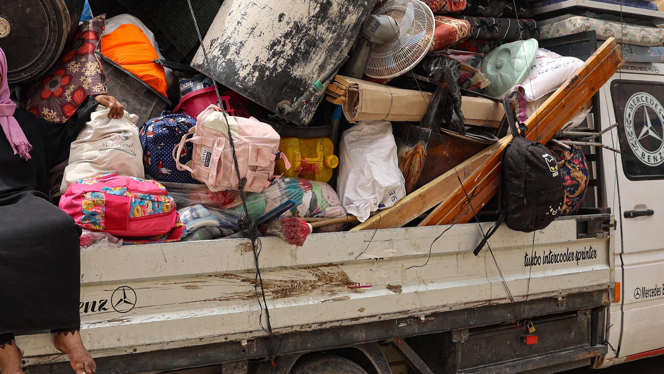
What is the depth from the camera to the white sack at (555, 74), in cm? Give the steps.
Edge pixels: (554, 52), (531, 101)
True size parallel to the image plane ≈ 27.9 cm
Size in pixels = √((554 − 531)² + (101 − 52)²) = 54 px
Focal length ≈ 840 px
Distance = focal length × true size ÷ size in pixels = 840 × 27.9 ÷ 54 = 434.0 cm
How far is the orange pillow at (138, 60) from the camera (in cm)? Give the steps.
Edge pixels: (100, 40), (167, 85)
True size parallel to the image plane ≈ 35.6 cm
Size in pixels = √((167 − 100)² + (85 − 40)²) = 81 px
Distance = focal length × true size ÷ size in pixels = 840 × 35.6 ÷ 81 = 369.2 cm
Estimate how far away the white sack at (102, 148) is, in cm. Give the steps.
Edge pixels: (136, 115), (63, 191)
True size parallel to the image plane ≈ 41.1 cm
Size in pixels = √((136 − 63)² + (191 − 115)²) = 105 px
Distance = focal length × true size ÷ size in pixels = 840 × 41.1 ÷ 105 = 328.8 cm
